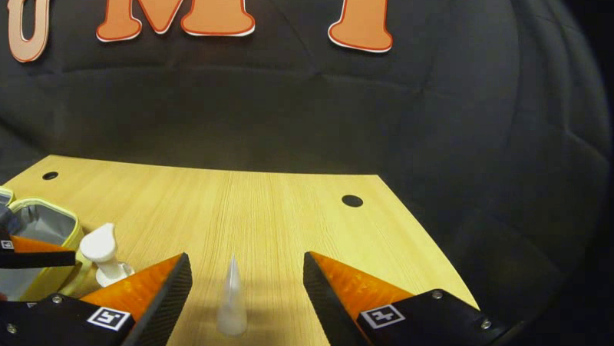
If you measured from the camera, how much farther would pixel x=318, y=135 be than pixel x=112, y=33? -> Close to 28.2 cm.
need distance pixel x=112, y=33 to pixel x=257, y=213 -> Roughly 55.5 cm in a straight line.
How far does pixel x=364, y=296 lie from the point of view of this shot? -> 10.5 cm.
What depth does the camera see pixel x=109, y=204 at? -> 40.4 cm from the camera.
